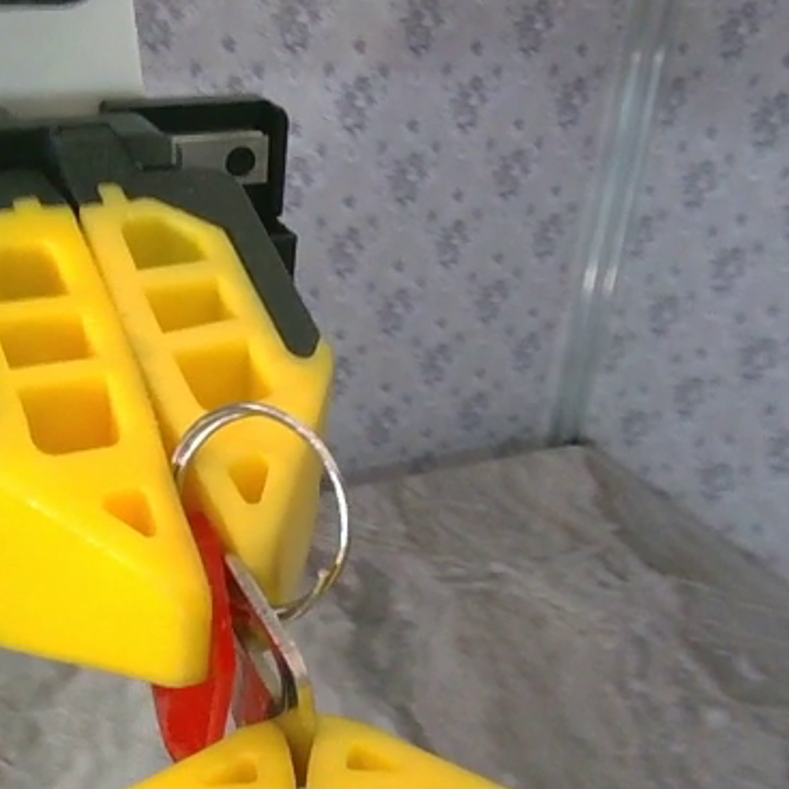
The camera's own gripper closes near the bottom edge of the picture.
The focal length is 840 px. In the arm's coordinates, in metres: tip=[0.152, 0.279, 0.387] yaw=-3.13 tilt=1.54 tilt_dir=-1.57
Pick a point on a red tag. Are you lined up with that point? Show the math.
Red tag: at (191, 715)
Spot straight below the gripper: (297, 766)
Gap right in the image: about -0.013 m
Gap up in the image: about 0.011 m
Image right, in the arm's axes = (cos(yaw), sin(yaw)) = (cos(-3.13), sin(-3.13)) = (-1.000, -0.012)
Image up, in the arm's axes = (-sin(yaw), cos(yaw)) = (0.012, -1.000)
Move = gap right * image right + gap up * image up = -0.013 * (-1.000, -0.012) + 0.011 * (0.012, -1.000) = (0.013, -0.011) m
Target = tip + move = (0.152, 0.279) + (0.013, -0.011) = (0.165, 0.268) m
Distance to move = sqrt(0.013^2 + (-0.011)^2) = 0.017 m
Lined up (within 0.02 m)? 0.017 < 0.02, so yes
